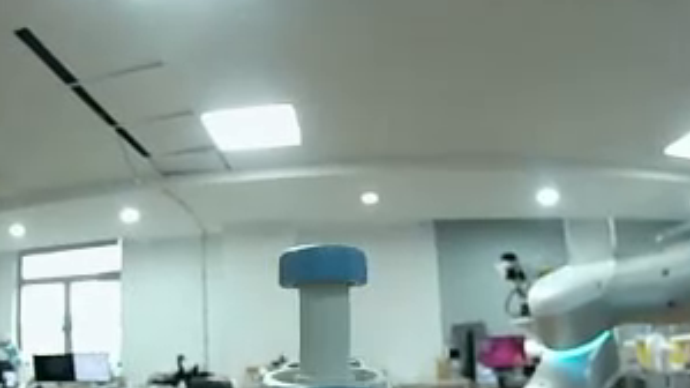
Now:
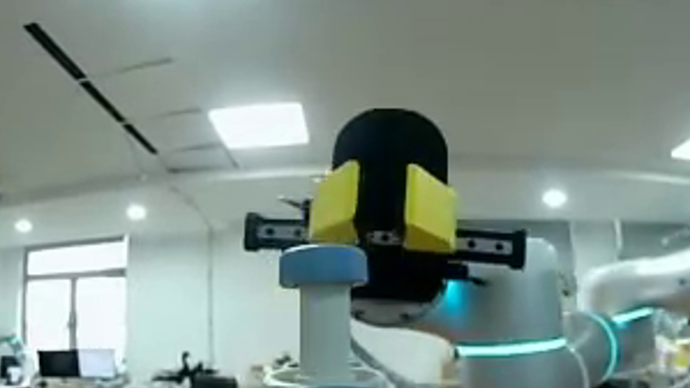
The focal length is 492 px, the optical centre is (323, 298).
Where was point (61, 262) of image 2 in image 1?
[55, 266]
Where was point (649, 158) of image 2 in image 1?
[642, 155]
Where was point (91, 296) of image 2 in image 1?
[85, 300]
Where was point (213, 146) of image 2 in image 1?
[206, 149]
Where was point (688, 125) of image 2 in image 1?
[681, 124]
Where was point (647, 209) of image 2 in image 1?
[641, 206]
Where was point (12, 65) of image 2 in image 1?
[4, 71]
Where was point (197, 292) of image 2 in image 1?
[191, 294]
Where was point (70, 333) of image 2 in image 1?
[65, 337]
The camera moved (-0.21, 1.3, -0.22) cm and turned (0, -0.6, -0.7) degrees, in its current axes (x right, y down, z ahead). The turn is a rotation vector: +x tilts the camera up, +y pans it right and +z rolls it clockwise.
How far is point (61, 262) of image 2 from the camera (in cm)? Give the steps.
Match in image 1: (55, 266)
Lens distortion: too large to triangulate
Depth by eye: about 538.1 cm
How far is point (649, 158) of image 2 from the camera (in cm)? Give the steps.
Match in image 1: (642, 155)
Lens distortion: too large to triangulate
Depth by eye: about 356.5 cm
